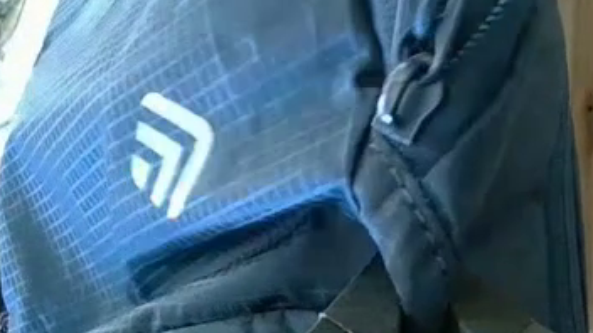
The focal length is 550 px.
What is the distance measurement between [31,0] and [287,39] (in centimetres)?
484.8

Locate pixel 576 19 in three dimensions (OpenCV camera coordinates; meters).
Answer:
(0.096, -0.051, 0.178)

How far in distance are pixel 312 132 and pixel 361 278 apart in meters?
0.03

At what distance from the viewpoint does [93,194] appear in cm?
17.1

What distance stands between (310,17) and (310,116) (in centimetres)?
2.3

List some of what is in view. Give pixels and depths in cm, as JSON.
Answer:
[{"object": "small white logo", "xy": [167, 152], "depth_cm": 14.5}]

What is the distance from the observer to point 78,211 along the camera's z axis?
0.584 ft

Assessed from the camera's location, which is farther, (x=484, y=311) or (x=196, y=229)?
(x=196, y=229)

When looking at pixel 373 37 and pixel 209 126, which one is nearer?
pixel 373 37

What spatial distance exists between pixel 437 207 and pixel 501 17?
0.04 metres

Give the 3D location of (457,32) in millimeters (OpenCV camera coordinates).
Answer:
(29, -24, 97)

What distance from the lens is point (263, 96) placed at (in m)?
0.12

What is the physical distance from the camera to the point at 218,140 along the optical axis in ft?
0.43

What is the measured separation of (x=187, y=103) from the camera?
0.459 feet

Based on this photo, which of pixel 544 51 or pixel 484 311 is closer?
pixel 484 311

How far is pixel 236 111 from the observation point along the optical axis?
129mm

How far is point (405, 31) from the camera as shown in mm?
98

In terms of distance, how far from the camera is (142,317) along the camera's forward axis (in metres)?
0.14
